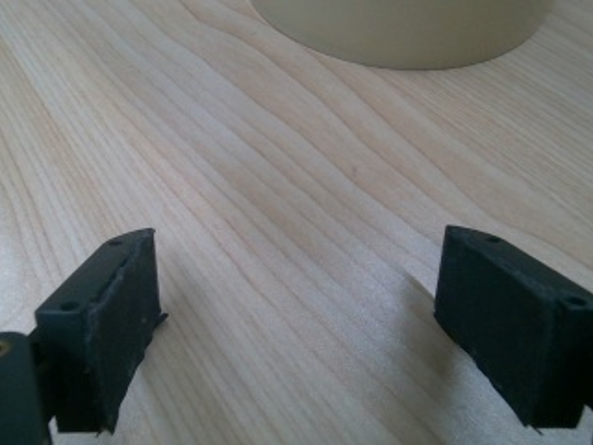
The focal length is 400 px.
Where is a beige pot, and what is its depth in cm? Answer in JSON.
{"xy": [408, 34], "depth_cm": 13.9}
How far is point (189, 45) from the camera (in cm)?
15.7
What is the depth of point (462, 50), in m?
0.144
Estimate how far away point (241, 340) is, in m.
0.100
